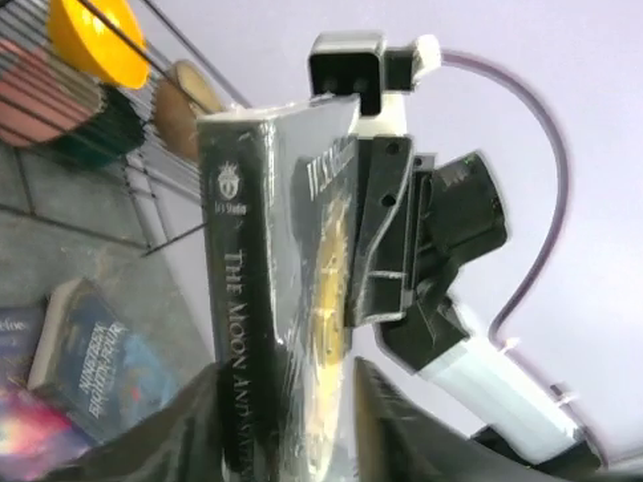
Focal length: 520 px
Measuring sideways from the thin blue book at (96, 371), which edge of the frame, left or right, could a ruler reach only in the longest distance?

Right

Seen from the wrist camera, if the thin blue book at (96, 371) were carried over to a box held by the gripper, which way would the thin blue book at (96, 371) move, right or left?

Right

